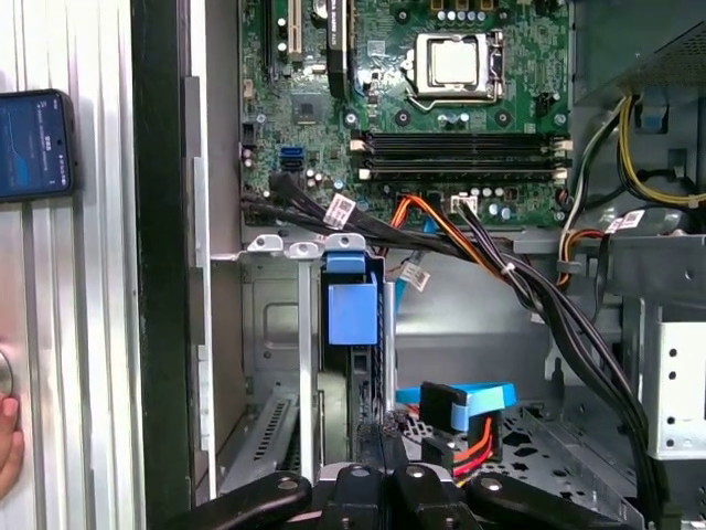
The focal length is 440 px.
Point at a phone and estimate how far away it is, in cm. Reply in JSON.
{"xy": [33, 142], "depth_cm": 32.4}
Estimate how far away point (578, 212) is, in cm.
32.1
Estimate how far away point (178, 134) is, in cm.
16.8
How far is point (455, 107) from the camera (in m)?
0.325
